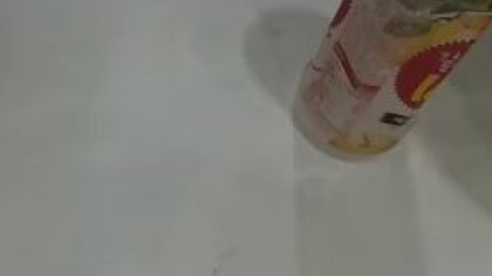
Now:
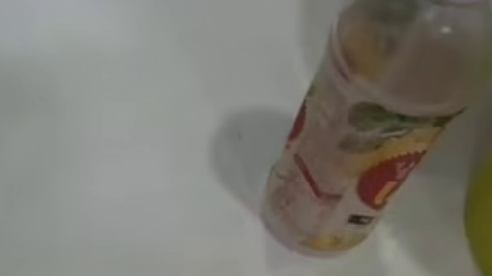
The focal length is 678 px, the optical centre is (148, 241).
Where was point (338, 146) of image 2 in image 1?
[384, 29]
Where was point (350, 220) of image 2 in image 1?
[384, 118]
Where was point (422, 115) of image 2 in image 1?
out of view
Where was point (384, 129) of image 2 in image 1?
[436, 9]
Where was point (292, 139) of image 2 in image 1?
[334, 26]
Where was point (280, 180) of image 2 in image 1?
[316, 73]
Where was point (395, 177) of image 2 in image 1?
[438, 69]
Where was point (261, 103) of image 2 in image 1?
[302, 2]
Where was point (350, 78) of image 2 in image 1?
out of view
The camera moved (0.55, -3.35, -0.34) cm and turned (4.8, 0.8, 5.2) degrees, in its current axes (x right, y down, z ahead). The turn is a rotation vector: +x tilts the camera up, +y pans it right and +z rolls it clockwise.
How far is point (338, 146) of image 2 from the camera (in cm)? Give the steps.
In image 1: (384, 29)
Lens distortion: small
With the camera's turn undone = (384, 29) rotated by (-4.8, -0.8, -5.2) degrees = (351, 71)
Disparity in y = 71 − 146 = -75 px
Pixels from centre = 71 − 241 = -170 px
Depth = (focal length × move down − pixels from centre × move ahead) ÷ disparity = (678 × (-3.35) − (-170) × (-0.34)) ÷ (-75) = (-2271.3 − 57.8) ÷ (-75) = -2329.1 ÷ (-75) = 31.1 cm
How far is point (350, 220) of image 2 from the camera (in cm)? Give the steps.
In image 1: (384, 118)
Lens distortion: small
With the camera's turn undone = (384, 118) rotated by (-4.8, -0.8, -5.2) degrees = (361, 156)
Disparity in y = 156 − 220 = -64 px
Pixels from centre = 156 − 241 = -85 px
Depth = (focal length × move down − pixels from centre × move ahead) ÷ disparity = (678 × (-3.35) − (-85) × (-0.34)) ÷ (-64) = (-2271.3 − 28.9) ÷ (-64) = -2300.2 ÷ (-64) = 35.9 cm
